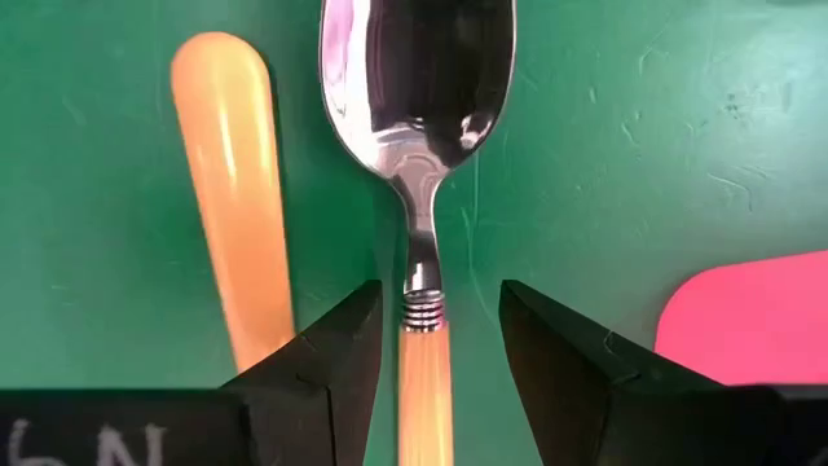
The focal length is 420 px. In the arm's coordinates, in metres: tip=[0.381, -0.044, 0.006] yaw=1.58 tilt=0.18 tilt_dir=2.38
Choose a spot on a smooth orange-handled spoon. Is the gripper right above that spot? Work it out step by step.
Smooth orange-handled spoon: pixel (421, 154)
Going straight down, the gripper lands at: (450, 295)
Offset right in the picture: about -0.009 m
Offset up in the picture: about 0.037 m
Picture right, in the arm's axes = (cos(yaw), sin(yaw)) = (cos(1.58), sin(1.58)) = (-0.009, 1.000)
Picture up, in the arm's axes = (-sin(yaw), cos(yaw)) = (-1.000, -0.009)
Move = offset right * picture right + offset up * picture up = -0.009 * (-0.009, 1.000) + 0.037 * (-1.000, -0.009) = (-0.037, -0.009) m
Goal = tip + move = (0.381, -0.044) + (-0.037, -0.009) = (0.344, -0.053) m
Distance to move = sqrt((-0.037)^2 + (-0.009)^2) = 0.038 m
Lined up (within 0.02 m)? 0.038 >= 0.02, so no
